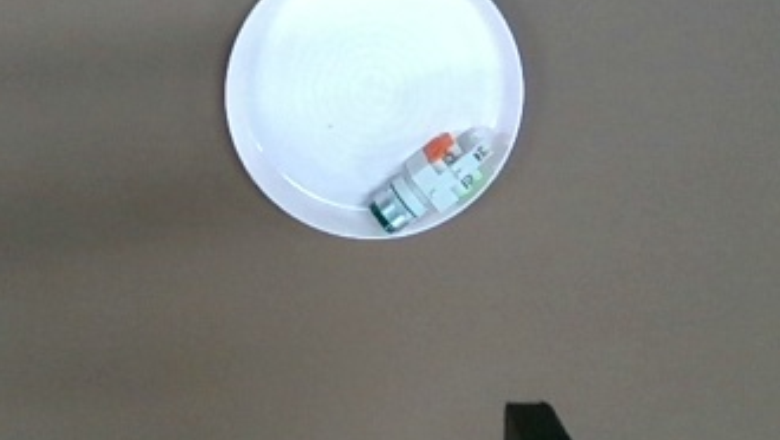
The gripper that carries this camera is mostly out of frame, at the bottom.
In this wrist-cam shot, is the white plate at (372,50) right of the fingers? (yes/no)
Yes.
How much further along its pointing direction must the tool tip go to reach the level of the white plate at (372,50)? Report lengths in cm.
41.7 cm.
